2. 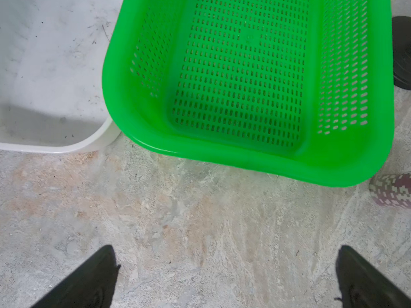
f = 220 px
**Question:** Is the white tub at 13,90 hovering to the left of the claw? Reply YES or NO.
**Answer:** YES

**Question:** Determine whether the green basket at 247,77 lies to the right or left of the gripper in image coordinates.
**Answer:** right

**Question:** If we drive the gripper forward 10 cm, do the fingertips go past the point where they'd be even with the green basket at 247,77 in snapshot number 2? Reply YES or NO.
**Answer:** NO

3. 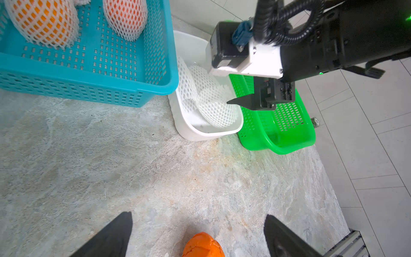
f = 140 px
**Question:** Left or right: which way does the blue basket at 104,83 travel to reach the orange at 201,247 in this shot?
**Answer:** right

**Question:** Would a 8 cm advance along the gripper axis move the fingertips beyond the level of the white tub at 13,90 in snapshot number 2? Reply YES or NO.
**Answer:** NO

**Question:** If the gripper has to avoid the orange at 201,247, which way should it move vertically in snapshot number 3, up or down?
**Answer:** up

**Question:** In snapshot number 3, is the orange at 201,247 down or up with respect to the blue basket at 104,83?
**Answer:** down

